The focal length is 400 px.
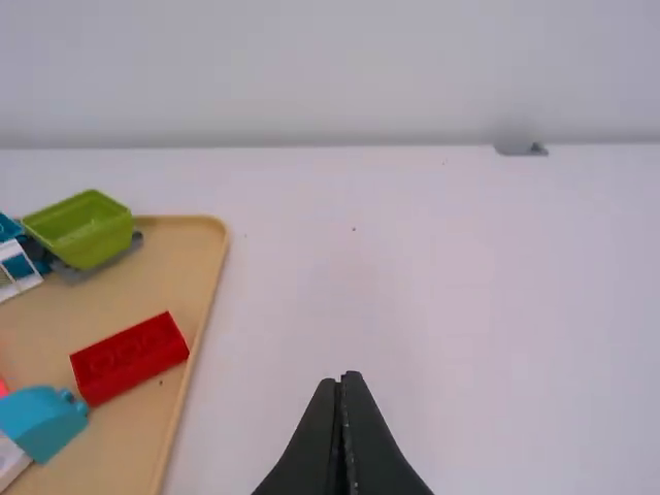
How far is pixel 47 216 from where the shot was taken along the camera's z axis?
1.082 ft

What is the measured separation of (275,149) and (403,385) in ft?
1.198

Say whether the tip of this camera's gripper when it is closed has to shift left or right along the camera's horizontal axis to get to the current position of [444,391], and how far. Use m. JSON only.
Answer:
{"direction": "right", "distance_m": 0.069}

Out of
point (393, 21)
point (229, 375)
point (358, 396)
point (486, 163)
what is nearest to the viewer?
point (358, 396)

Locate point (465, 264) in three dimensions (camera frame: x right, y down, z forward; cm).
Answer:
(11.3, 1.2, 35.8)

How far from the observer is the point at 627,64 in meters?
0.502

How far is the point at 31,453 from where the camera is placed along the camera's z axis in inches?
8.52

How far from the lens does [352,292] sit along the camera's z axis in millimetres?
333

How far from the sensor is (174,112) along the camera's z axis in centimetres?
52.6

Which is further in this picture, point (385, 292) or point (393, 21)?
point (393, 21)

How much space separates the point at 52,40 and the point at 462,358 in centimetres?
56.1

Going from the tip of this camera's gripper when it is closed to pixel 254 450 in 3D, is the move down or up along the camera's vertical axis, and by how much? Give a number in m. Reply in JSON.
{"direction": "down", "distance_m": 0.083}

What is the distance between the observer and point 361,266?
0.356 m

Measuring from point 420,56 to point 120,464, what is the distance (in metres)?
0.499

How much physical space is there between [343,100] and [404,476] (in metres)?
0.521

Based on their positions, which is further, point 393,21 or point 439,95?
point 439,95

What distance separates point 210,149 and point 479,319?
1.313ft

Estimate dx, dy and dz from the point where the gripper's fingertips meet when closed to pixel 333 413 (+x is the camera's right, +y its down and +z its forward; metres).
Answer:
(-0.001, -0.005, -0.022)

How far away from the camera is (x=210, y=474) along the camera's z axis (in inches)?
8.89

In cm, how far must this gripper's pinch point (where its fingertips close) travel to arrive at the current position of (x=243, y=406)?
18.5

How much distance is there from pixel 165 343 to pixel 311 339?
10.0cm

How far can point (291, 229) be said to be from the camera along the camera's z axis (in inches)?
15.61

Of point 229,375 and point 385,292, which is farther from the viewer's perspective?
point 385,292

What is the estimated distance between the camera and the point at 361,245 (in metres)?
0.378

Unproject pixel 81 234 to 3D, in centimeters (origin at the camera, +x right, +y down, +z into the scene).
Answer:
(-19.7, -1.3, 30.5)

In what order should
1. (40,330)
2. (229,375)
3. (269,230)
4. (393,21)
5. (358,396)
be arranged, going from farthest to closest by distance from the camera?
(393,21) > (269,230) > (40,330) > (229,375) > (358,396)

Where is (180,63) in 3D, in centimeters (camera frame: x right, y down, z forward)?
(-19.2, -22.9, 48.7)
